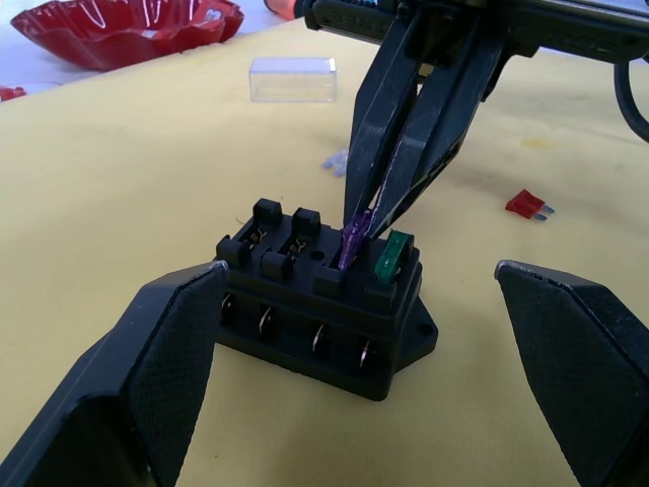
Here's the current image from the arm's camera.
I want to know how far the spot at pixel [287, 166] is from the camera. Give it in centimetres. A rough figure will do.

23 cm

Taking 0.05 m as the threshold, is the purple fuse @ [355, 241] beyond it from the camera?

Yes

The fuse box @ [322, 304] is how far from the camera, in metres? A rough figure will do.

0.12 m

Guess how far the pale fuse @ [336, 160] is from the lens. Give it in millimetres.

236 mm

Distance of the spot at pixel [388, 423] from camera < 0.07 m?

No

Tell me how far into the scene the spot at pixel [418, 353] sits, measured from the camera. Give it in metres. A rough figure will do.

0.13 m

